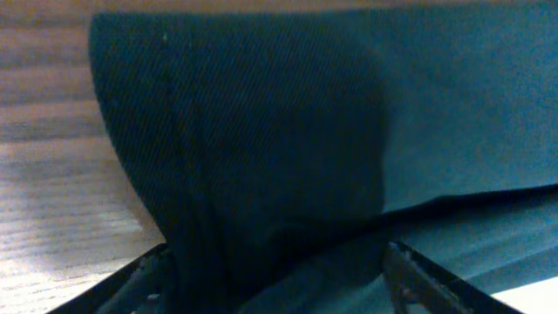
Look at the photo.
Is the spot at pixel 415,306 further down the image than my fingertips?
Yep
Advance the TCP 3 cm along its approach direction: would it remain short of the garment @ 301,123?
Nope
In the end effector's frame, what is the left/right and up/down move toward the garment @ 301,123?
0.7 cm to the right, then 4.2 cm up
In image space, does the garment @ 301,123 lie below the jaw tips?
Nope
